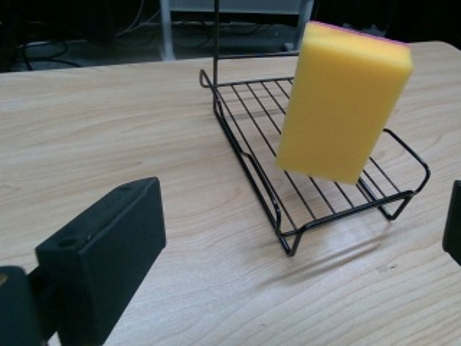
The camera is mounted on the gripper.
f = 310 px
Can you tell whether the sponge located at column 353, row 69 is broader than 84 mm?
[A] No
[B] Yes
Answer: [A] No
